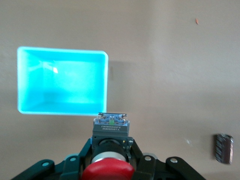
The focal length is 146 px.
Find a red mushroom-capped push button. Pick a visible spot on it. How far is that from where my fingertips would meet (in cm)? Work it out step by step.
Where the fingertips would meet: pixel (112, 146), depth ≈ 16.4 cm
Red mushroom-capped push button: pixel (108, 169), depth ≈ 9.2 cm
Ahead = object depth − fingertip depth = 9.2 − 16.4 = -7.2 cm
Right of the fingertips ≈ 0.3 cm
Down from the fingertips ≈ -1.2 cm
Distance = √(ahead² + right² + down²) = √((-7.2)² + 0.3² + (-1.2)²) = 7.3 cm
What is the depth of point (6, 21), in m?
0.290
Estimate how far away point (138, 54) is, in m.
0.316
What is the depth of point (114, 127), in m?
0.138
